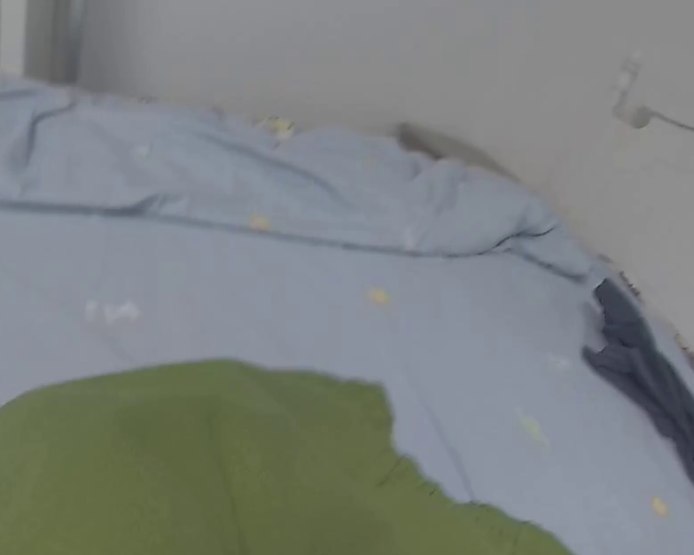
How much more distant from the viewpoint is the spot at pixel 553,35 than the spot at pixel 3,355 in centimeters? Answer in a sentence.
The spot at pixel 553,35 is farther by 133.6 centimeters.
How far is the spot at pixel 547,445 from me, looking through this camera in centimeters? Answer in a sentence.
The depth is 49.0 centimeters.
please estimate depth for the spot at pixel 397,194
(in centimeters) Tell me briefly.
Estimated at 78.1 centimeters.
